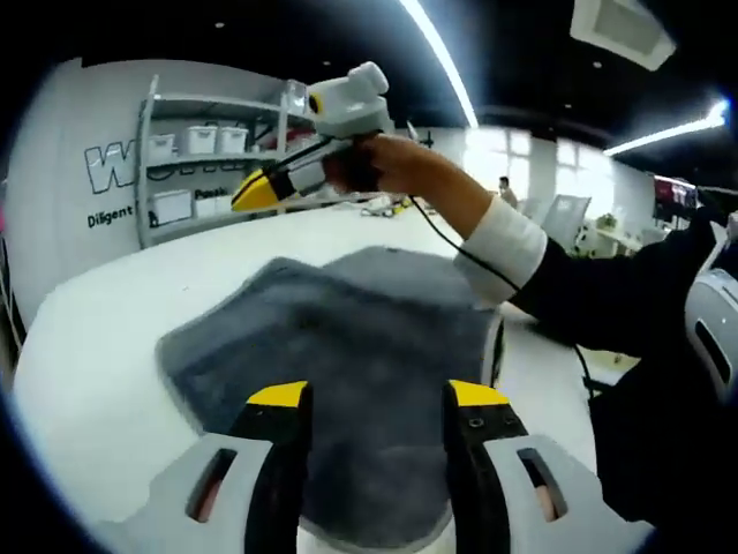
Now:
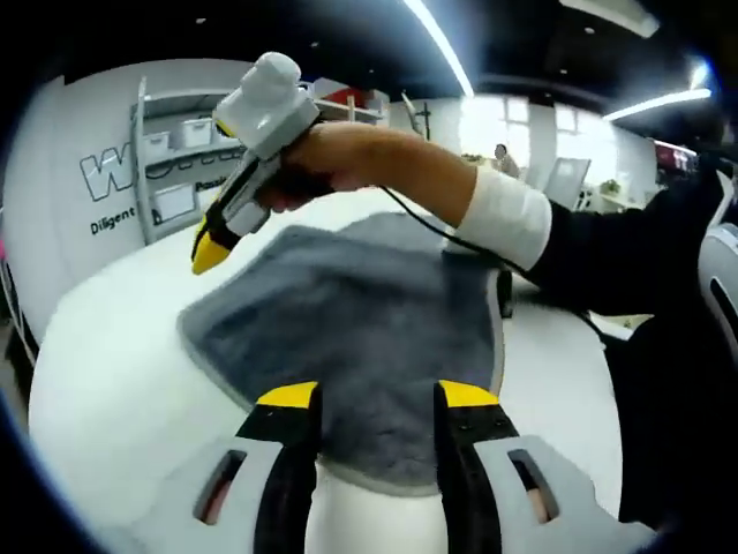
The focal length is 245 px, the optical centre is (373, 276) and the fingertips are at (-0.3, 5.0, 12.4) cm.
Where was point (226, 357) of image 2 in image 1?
[203, 398]
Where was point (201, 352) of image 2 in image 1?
[177, 388]
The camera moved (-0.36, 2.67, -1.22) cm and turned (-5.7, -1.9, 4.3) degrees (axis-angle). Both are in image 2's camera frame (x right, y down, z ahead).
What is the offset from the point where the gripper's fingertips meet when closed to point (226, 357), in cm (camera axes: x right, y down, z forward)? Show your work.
In image 1: (203, 398)
Lens distortion: too large to triangulate
Depth ≈ 17.7 cm
Right of the camera ≈ -12.7 cm
Down from the camera ≈ 7.0 cm
From the fingertips = (right, down, depth) - fingertips = (-12.7, 7.0, 17.7) - (-0.3, 5.0, 12.4) = (-12.4, 2.0, 5.3) cm
Would closing now pinch that exact spot? no
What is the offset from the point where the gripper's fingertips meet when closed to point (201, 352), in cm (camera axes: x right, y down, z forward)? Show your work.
In image 1: (177, 388)
Lens distortion: too large to triangulate
Depth ≈ 18.0 cm
Right of the camera ≈ -16.1 cm
Down from the camera ≈ 7.1 cm
From the fingertips = (right, down, depth) - fingertips = (-16.1, 7.1, 18.0) - (-0.3, 5.0, 12.4) = (-15.8, 2.1, 5.6) cm
Would closing now pinch that exact spot? no
